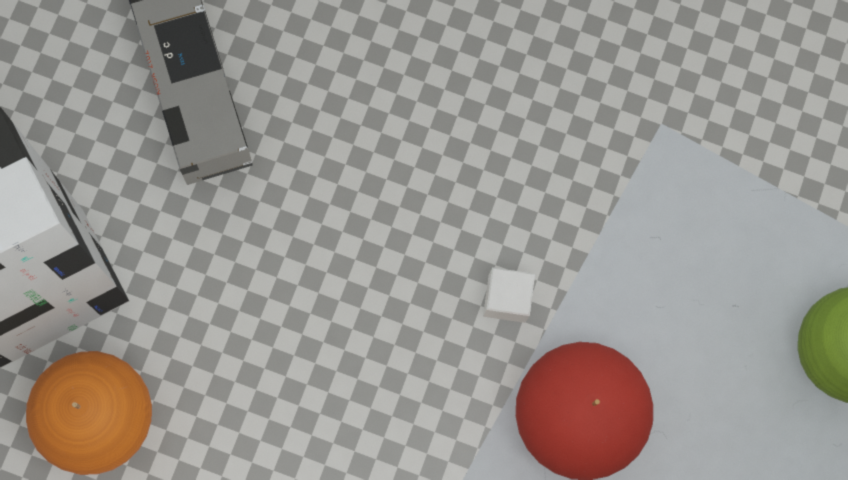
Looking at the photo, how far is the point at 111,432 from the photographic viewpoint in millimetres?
758

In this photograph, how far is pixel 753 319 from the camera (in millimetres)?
845

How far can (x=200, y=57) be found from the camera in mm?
828

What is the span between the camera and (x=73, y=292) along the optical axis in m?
0.75

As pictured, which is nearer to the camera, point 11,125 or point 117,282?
point 11,125

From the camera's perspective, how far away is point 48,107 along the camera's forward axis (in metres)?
0.86

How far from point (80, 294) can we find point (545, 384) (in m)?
0.26

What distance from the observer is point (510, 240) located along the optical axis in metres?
0.85

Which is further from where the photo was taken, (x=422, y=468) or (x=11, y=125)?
(x=422, y=468)

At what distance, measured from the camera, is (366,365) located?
830 millimetres

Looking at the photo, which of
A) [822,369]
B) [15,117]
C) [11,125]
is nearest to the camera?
[11,125]

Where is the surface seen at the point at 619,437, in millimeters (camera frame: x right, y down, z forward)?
(105, 106, 760)

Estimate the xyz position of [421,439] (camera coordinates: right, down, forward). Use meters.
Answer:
(-0.001, 0.116, 0.821)

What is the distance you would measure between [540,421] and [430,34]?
0.850ft

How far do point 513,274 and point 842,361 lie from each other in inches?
7.49

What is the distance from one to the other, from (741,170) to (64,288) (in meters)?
0.41

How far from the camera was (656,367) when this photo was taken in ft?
2.74
